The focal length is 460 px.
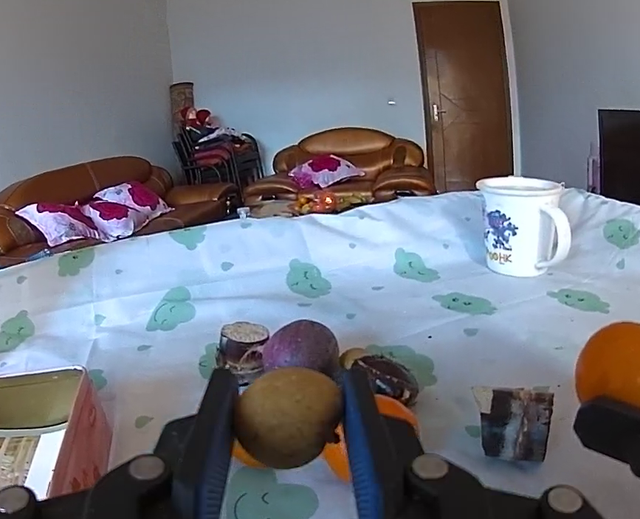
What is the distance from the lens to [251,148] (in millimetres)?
4287

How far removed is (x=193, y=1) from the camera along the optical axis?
4.18 m

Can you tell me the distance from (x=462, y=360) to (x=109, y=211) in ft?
8.84

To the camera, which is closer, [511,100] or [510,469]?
[510,469]

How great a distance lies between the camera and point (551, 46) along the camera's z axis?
2.98 metres

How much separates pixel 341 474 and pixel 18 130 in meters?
3.26

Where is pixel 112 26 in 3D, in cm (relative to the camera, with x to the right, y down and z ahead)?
(-185.7, -215.3, 341.9)

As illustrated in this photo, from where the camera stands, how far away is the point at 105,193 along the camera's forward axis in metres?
2.84

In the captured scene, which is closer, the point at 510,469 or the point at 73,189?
the point at 510,469

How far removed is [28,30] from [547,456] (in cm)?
364.1

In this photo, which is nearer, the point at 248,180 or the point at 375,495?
the point at 375,495

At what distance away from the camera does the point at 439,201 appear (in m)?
0.57

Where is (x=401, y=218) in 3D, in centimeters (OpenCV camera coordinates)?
(10.0, -5.0, 54.1)

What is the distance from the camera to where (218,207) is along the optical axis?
338.7cm

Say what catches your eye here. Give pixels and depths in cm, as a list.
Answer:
- brownish-green fruit [288, 417]: 9.9 cm
- white mug [520, 224]: 43.5 cm
- table [634, 294]: 36.8 cm
- cloud-print tablecloth [449, 279]: 46.3 cm
- brown door [464, 95]: 405.0 cm
- purple fruit [300, 347]: 27.0 cm

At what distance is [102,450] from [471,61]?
14.918 feet

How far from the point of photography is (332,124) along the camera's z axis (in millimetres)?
4325

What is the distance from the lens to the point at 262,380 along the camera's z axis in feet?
0.35
